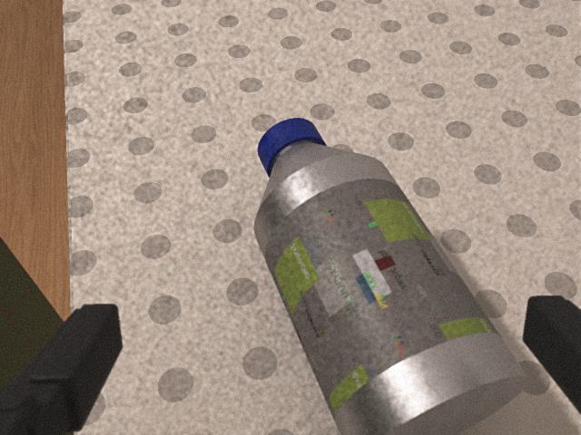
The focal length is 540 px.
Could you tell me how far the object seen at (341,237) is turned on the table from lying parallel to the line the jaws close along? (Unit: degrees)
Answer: 70°
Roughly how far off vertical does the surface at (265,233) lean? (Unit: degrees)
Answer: 19°
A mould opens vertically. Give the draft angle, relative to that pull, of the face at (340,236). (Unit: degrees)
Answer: 71°
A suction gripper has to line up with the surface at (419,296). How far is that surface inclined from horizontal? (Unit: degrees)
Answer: 7°
